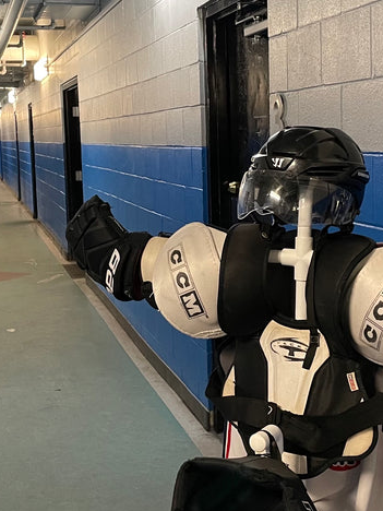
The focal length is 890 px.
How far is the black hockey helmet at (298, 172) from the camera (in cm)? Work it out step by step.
Edges: (241, 180), (369, 180)
True size ≈ 25.0 cm
Size in pixels = 369 - 241 = 128 px
Distance from the camera = focal length * true size / size in pixels = 890 * 25.0 / 128 = 173.8 cm
